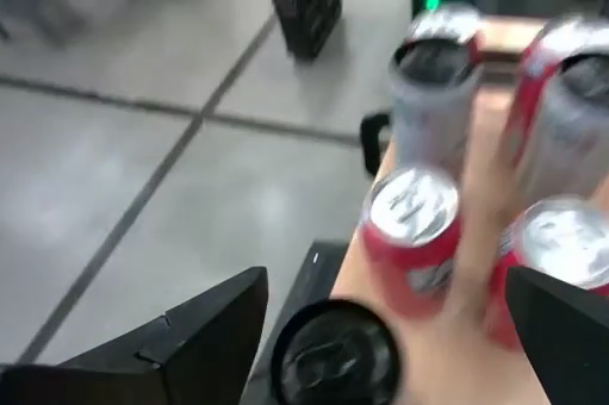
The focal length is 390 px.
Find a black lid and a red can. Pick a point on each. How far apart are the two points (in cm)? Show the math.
Black lid: pixel (335, 359), depth ≈ 15.1 cm
Red can: pixel (412, 224), depth ≈ 21.7 cm
Offset in the image plane ≈ 6.5 cm
Depth offset = 21.7 − 15.1 = 6.6 cm
Distance = √(offset in the image plane² + depth offset²) = √(6.5² + 6.6²) = 9.3 cm
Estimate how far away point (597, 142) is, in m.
0.223
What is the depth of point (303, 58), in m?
2.162
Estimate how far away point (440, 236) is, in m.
0.215
